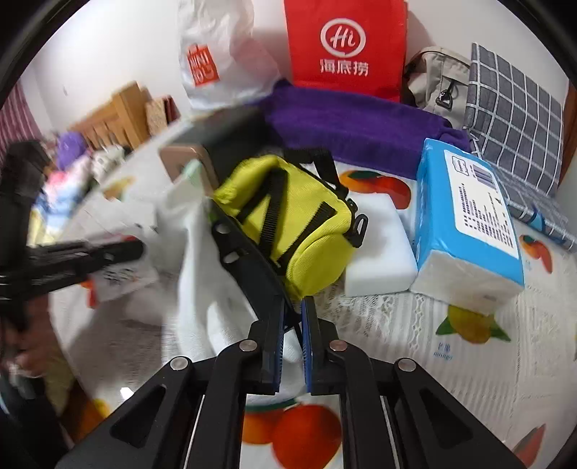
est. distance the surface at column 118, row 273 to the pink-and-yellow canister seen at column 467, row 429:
pink-and-yellow canister not found
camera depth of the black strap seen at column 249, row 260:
13.0 cm
